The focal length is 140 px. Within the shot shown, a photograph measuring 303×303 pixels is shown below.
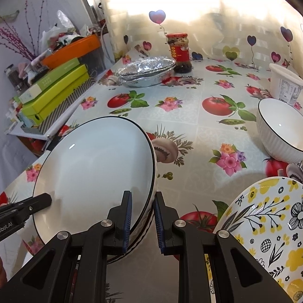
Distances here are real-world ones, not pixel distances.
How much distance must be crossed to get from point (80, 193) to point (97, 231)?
0.108m

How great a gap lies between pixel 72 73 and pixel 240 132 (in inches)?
21.72

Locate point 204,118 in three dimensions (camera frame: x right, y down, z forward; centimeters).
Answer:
(10.0, -6.2, 25.5)

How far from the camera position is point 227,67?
41.3 cm

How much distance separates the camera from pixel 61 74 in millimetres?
385

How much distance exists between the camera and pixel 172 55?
14.69 inches

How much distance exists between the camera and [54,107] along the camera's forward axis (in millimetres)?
384

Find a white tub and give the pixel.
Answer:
[285, 85]

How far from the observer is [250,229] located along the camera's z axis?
0.118 metres

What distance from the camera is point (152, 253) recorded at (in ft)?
0.446

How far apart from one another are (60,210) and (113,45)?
1.872ft

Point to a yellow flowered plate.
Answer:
[280,229]

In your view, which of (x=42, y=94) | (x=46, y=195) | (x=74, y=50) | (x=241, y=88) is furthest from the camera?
(x=74, y=50)

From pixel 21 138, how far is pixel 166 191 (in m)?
1.088

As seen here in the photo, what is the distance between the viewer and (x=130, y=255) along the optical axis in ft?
0.450

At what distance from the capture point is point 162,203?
0.099m

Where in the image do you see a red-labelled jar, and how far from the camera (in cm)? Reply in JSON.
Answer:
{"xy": [179, 52], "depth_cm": 35.3}

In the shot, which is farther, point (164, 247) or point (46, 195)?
point (46, 195)

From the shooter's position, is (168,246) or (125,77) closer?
(168,246)

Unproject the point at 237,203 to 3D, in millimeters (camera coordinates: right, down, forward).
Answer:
(81, 47, 110)
